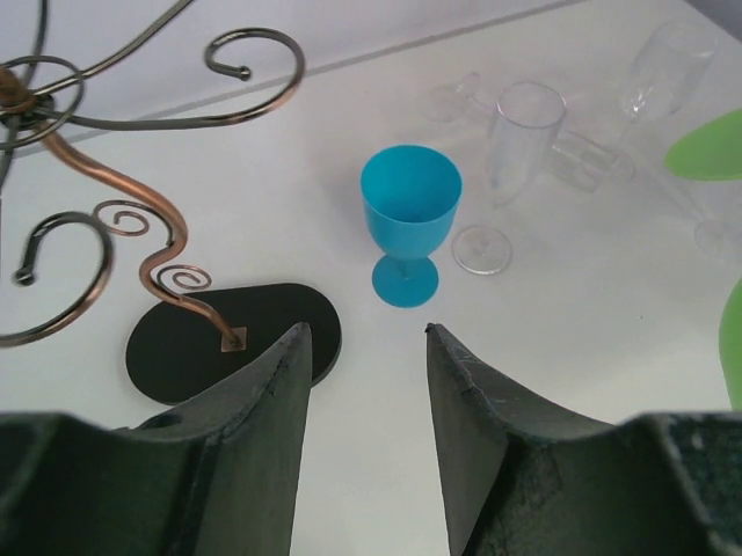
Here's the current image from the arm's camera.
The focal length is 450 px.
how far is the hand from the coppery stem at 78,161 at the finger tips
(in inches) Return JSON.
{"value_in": 7.3}
